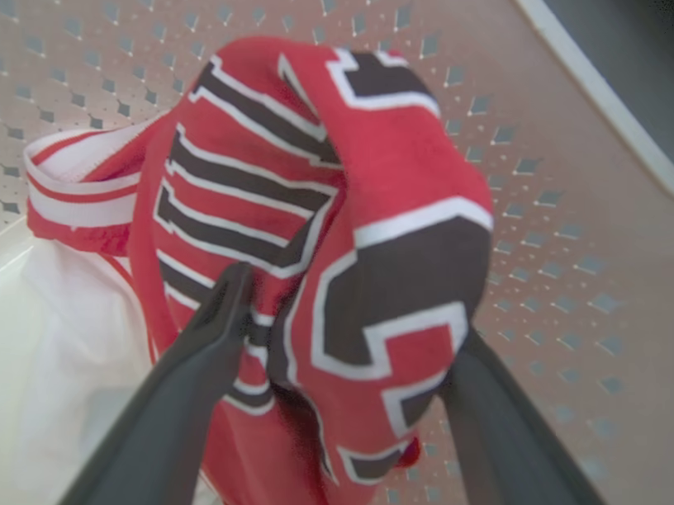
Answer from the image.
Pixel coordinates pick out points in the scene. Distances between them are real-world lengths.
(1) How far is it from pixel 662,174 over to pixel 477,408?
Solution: 8.1 cm
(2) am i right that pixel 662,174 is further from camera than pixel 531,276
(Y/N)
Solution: N
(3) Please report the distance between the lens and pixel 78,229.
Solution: 16.3 cm
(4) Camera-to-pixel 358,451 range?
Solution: 8.5 cm
